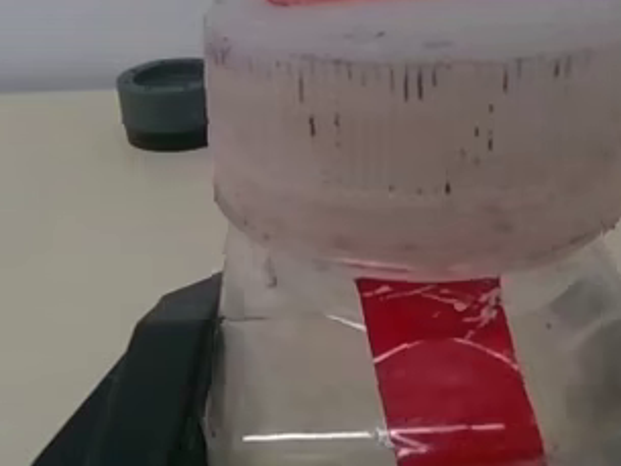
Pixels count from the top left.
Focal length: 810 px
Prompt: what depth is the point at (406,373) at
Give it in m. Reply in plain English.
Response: The distance from the camera to the point at (406,373) is 0.065 m.

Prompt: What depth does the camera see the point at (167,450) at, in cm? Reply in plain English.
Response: The camera sees the point at (167,450) at a depth of 6.4 cm.

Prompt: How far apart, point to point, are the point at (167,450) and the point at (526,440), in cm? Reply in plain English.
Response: The Euclidean distance from the point at (167,450) to the point at (526,440) measures 2.8 cm.

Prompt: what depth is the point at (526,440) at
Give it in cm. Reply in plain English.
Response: From the lens, the point at (526,440) is about 6.1 cm away.

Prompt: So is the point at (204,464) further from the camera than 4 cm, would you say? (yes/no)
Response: yes

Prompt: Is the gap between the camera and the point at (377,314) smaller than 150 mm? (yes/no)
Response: yes

